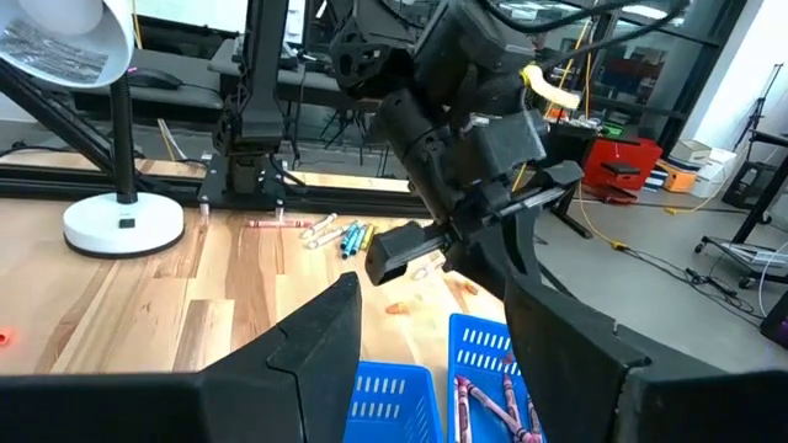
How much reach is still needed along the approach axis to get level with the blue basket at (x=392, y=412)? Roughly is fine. ~16 centimeters
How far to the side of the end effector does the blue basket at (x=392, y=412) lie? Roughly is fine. Left: 2 centimeters
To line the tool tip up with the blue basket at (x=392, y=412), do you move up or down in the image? Down
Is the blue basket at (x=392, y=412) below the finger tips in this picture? Yes
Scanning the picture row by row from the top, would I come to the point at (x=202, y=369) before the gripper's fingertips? No
